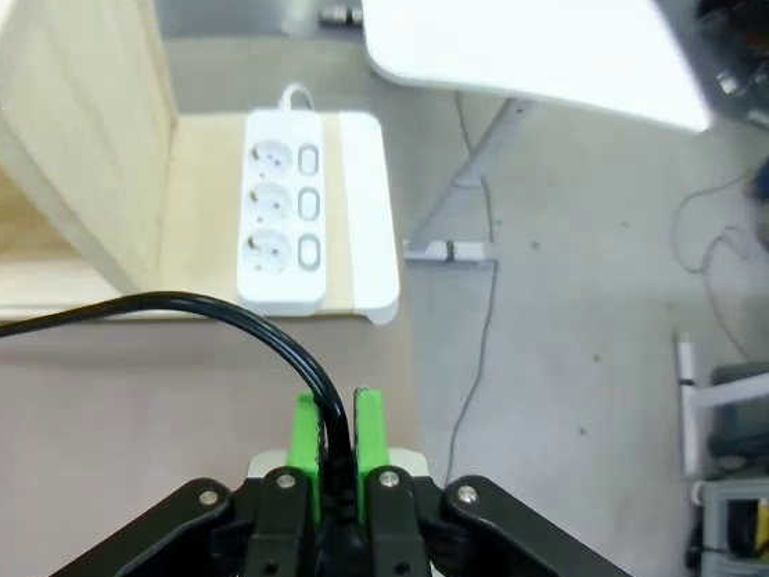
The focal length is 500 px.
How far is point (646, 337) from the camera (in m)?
1.477
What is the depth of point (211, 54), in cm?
165.2
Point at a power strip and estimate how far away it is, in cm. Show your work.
Pixel: (280, 248)
Edges: (240, 212), (324, 212)
Size in pixels = 324 - 240 = 84 px
True size: about 6.7 cm
Distance = focal length * true size / size in pixels = 500 * 6.7 / 84 = 39.9 cm
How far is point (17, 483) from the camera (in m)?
0.389
